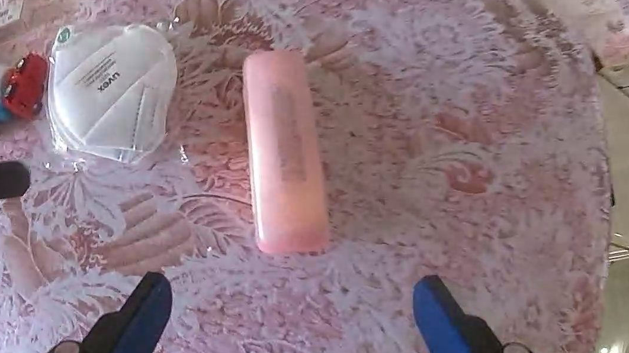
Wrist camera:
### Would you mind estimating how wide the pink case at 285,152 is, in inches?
1.7 inches.

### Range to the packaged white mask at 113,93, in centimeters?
22.0 centimeters.

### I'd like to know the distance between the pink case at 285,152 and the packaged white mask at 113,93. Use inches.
4.9 inches.

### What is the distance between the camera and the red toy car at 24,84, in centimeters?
21.8 centimeters.

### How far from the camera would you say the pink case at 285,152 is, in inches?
8.7 inches.

